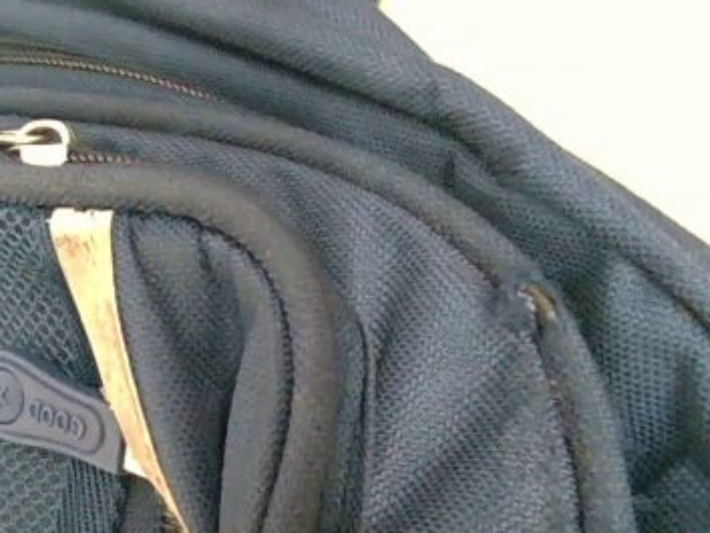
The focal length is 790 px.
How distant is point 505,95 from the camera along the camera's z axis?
0.16m

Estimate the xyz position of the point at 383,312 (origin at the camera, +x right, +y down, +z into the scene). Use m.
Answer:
(0.003, 0.006, 0.100)

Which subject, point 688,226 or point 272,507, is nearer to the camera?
point 272,507

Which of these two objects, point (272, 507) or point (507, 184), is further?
point (507, 184)

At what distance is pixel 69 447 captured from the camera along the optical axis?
0.10 m

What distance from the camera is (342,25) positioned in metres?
0.12

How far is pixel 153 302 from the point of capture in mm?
95

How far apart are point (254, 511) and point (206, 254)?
0.110ft

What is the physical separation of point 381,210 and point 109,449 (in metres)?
0.05

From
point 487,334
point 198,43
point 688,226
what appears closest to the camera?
point 487,334

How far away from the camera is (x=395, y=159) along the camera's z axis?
0.393 feet

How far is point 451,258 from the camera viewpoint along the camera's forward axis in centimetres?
10.4

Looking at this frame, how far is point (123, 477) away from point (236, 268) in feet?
0.10

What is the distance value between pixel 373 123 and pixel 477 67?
48 mm

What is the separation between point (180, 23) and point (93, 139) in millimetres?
24

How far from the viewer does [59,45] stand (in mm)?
128

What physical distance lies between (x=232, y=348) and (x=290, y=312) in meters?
0.01

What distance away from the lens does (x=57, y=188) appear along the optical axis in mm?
102

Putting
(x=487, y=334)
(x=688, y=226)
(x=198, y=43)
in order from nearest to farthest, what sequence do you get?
(x=487, y=334) < (x=198, y=43) < (x=688, y=226)

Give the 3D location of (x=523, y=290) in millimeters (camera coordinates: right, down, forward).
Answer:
(21, 3, 103)

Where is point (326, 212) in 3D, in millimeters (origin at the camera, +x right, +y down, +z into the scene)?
(-4, -7, 106)

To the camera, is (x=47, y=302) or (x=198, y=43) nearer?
(x=47, y=302)

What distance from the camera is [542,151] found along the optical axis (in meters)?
0.11
